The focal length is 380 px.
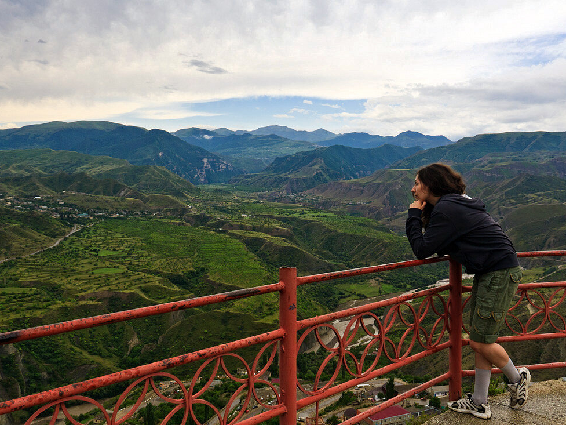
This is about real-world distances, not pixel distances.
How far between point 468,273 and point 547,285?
6.49 feet

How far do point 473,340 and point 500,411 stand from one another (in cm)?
107

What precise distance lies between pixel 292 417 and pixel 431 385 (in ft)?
6.44

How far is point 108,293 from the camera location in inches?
2621

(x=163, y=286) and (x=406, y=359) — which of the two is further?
(x=163, y=286)

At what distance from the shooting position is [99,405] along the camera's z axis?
2.33m

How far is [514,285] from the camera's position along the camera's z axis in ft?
11.4

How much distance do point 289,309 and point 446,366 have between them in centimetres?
5111

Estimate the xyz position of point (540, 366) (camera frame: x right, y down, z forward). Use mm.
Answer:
(3313, 1980, 4742)

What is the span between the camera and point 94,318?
8.06 ft

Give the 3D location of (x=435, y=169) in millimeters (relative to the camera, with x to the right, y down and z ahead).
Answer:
(1593, -445, 3870)

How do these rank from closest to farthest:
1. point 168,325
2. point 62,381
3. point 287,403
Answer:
1. point 287,403
2. point 62,381
3. point 168,325

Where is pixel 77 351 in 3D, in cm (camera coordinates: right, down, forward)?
(-2861, 1932, 5317)

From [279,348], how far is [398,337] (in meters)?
54.3

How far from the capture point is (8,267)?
81.5m

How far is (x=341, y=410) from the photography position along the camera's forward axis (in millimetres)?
30177

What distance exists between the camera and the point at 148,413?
1400cm

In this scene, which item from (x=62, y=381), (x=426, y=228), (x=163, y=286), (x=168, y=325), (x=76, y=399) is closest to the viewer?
(x=76, y=399)

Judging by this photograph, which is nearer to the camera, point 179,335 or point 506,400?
point 506,400

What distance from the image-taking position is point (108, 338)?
186 feet

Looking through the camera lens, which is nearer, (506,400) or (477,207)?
(477,207)

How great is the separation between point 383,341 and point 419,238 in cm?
104

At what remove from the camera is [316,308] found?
7291cm
